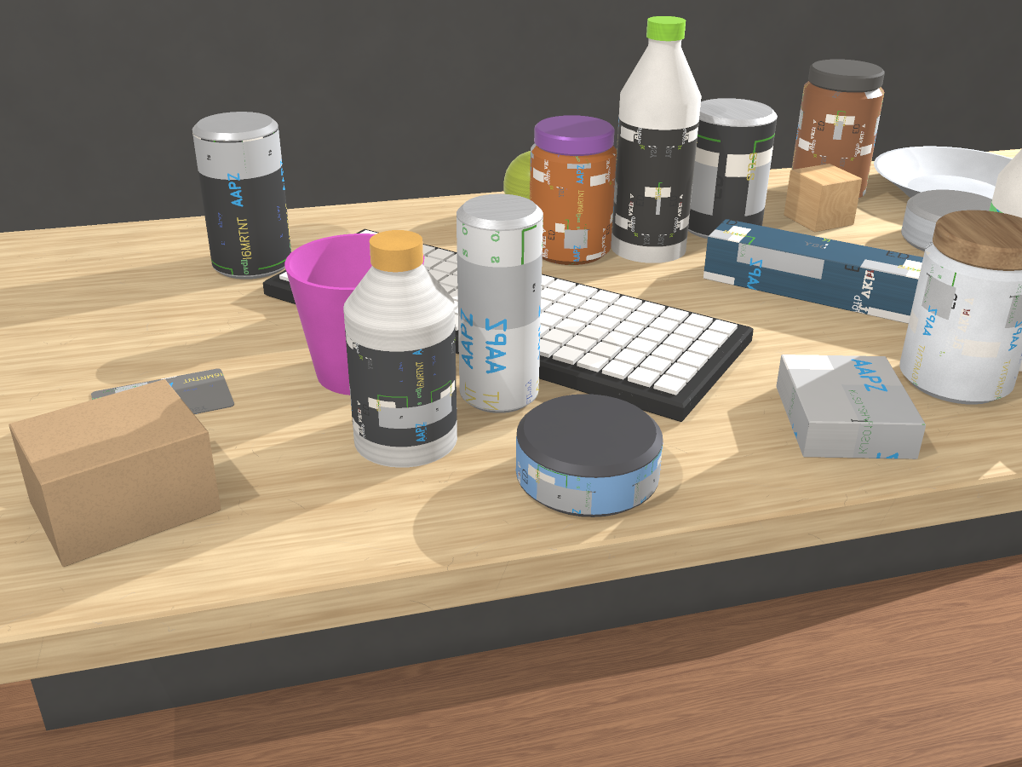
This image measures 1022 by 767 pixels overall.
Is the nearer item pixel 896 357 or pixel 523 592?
pixel 523 592

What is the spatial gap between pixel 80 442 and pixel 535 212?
0.945ft

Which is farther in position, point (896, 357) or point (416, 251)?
point (896, 357)

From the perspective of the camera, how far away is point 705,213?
934 mm

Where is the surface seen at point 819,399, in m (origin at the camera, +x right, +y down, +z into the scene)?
(0.193, 0.010, 0.658)

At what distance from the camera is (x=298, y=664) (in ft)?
4.99

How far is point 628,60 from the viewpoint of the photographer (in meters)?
1.20

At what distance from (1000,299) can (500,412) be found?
323 mm

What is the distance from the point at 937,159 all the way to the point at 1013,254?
50.0 cm

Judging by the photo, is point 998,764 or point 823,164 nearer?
point 823,164

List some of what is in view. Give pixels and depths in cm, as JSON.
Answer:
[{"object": "can", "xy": [499, 301], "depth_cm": 64.5}, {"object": "jar", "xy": [840, 117], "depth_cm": 97.7}]

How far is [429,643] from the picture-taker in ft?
5.13

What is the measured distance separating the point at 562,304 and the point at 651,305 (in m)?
0.07

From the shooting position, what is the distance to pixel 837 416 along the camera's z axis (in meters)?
0.64

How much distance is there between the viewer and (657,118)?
83.8 cm

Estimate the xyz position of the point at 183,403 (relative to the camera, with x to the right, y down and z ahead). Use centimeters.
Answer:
(-18.5, 1.1, 59.4)

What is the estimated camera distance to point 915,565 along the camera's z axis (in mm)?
1756

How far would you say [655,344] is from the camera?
2.422ft
